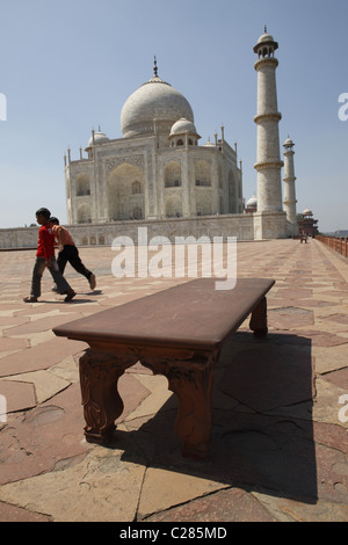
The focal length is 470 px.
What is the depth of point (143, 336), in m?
2.346
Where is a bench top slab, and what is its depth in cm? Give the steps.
Pixel: (174, 315)
Edges: (56, 334), (274, 283)
Span in the image = √((274 − 56)² + (334 − 283)²) = 224 px
True span ≈ 130.9 cm
Depth = focal length × true span ÷ span in the image = 470 × 130.9 ÷ 224 = 274.7 cm
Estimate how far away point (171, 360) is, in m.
2.367
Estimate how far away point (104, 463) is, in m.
2.347
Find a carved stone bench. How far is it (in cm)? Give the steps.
Pixel: (165, 350)
Edges: (84, 399), (274, 281)
Span in the image = √((274 − 84)² + (399 − 281)²) = 224 px
True span ≈ 120.0 cm
Depth = focal length × true span ÷ span in the image = 470 × 120.0 ÷ 224 = 251.8 cm
